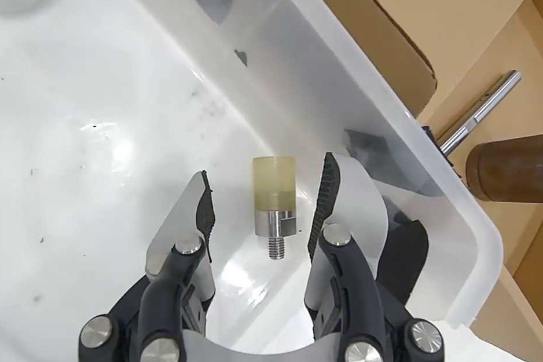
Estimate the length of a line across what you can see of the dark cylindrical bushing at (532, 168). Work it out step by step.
Real size: about 5.0 cm
Opposite edges: (532, 136), (532, 203)
Size in the image = 203 - 136 = 67 px
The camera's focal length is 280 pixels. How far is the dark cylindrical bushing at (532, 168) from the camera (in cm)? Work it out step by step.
Distance from the camera = focal length * real size / size in the image = 280 * 5.0 / 67 = 20.9 cm
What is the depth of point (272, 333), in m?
0.181
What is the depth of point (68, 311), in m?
0.145
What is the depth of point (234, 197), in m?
0.172
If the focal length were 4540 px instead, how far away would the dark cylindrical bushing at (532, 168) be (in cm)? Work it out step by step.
Distance from the camera = focal length * real size / size in the image = 4540 * 5.0 / 67 = 338.8 cm
